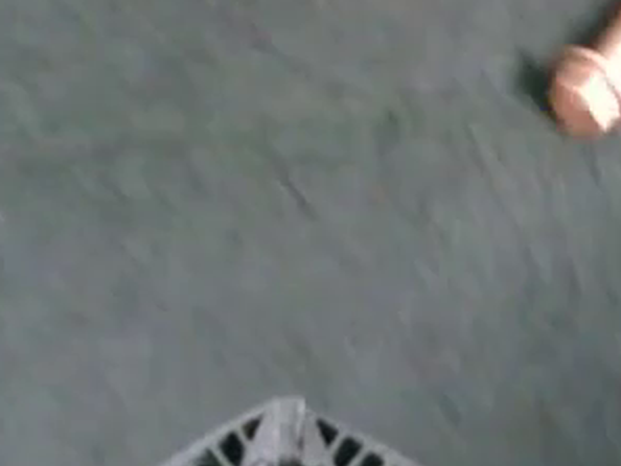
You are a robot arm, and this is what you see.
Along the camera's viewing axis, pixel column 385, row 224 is 8.5 inches out.
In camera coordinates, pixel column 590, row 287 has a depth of 8.6 inches.
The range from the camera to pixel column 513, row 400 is 8.4 inches.
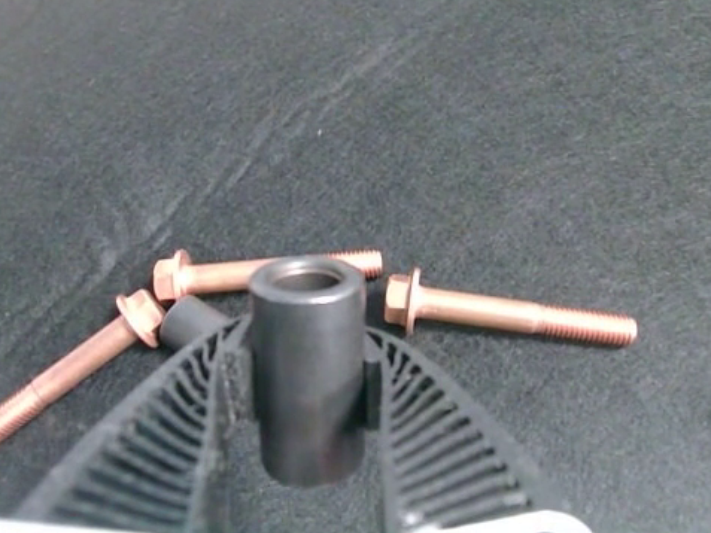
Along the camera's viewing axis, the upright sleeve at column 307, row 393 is 4.5 inches out.
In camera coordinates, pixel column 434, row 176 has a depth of 9.9 inches.
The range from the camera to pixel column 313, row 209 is 9.9 inches.
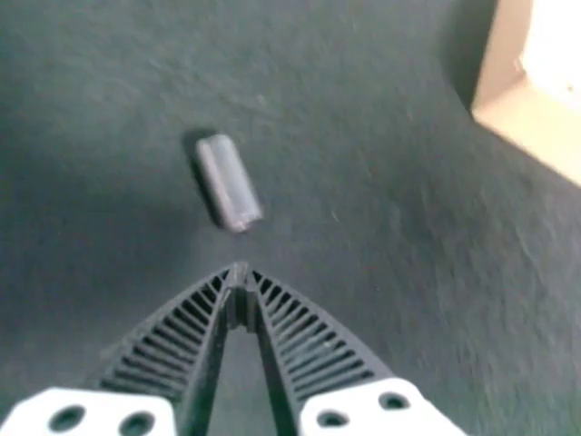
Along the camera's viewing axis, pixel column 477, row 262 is 7.6 inches out.
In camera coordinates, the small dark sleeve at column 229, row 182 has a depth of 6.0 inches.
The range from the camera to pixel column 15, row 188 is 5.6 inches.
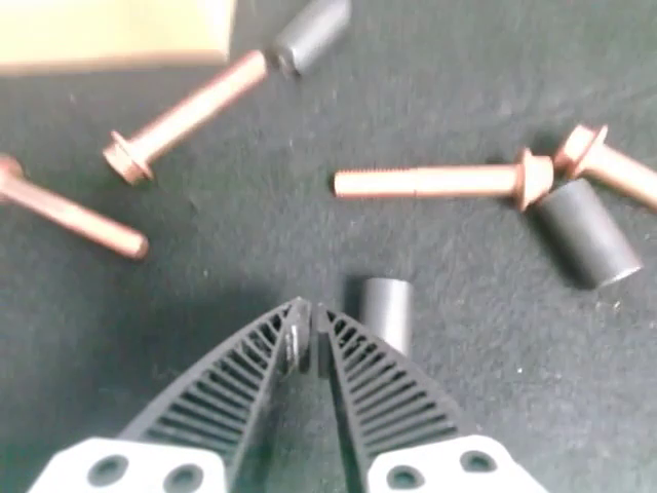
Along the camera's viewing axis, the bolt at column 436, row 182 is 6.8 inches out.
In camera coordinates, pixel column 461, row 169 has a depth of 6.8 inches.
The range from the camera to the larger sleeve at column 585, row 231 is 6.2 inches.
